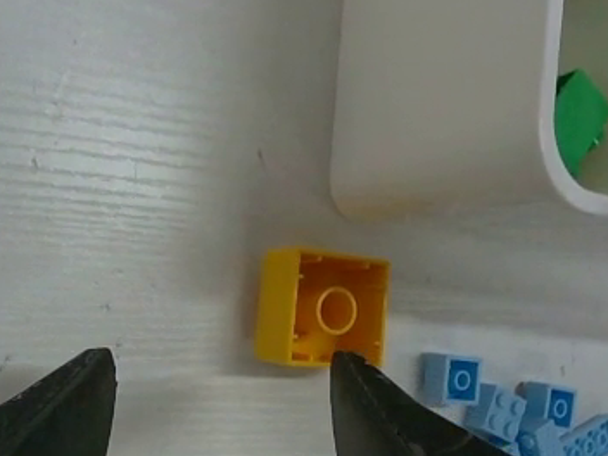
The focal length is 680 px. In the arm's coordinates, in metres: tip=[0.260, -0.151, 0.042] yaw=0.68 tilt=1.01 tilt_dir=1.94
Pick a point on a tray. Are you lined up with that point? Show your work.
Tray: pixel (444, 42)
Going straight down, the gripper lands at: (172, 358)
Gap right in the image: about 0.044 m
Gap up in the image: about 0.074 m
Image right, in the arm's axes = (cos(yaw), sin(yaw)) = (cos(0.68), sin(0.68)) = (0.778, 0.629)
Image up, in the arm's axes = (-sin(yaw), cos(yaw)) = (-0.629, 0.778)
Move = gap right * image right + gap up * image up = 0.044 * (0.778, 0.629) + 0.074 * (-0.629, 0.778) = (-0.012, 0.085) m
Target = tip + move = (0.260, -0.151) + (-0.012, 0.085) = (0.248, -0.066) m
Length of the move = sqrt((-0.012)^2 + 0.085^2) = 0.086 m
Lined up (within 0.02 m)? 0.086 >= 0.02, so no
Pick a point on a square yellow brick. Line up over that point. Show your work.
Square yellow brick: pixel (325, 308)
Going straight down, the gripper lands at: (172, 358)
Gap right in the image: about 0.038 m
Gap up in the image: about 0.014 m
Image right, in the arm's axes = (cos(yaw), sin(yaw)) = (cos(0.68), sin(0.68)) = (0.778, 0.629)
Image up, in the arm's axes = (-sin(yaw), cos(yaw)) = (-0.629, 0.778)
Move = gap right * image right + gap up * image up = 0.038 * (0.778, 0.629) + 0.014 * (-0.629, 0.778) = (0.021, 0.035) m
Target = tip + move = (0.260, -0.151) + (0.021, 0.035) = (0.281, -0.116) m
Length of the move = sqrt(0.021^2 + 0.035^2) = 0.041 m
Lined up already (within 0.02 m)? 0.041 >= 0.02, so no
